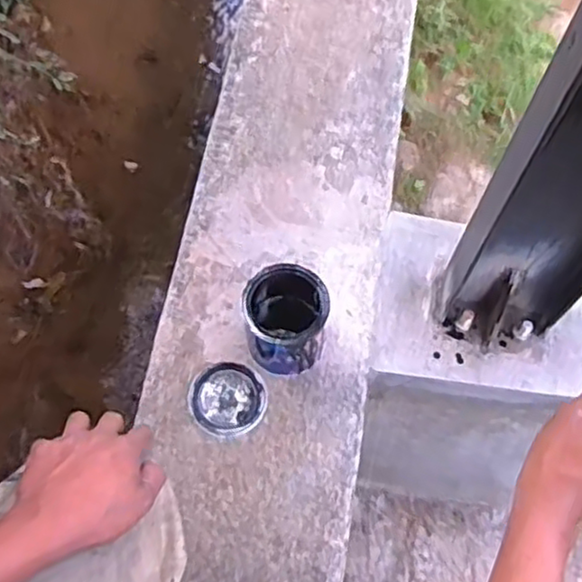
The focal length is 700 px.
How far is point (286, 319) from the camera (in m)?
0.883
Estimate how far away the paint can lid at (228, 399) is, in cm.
95.8
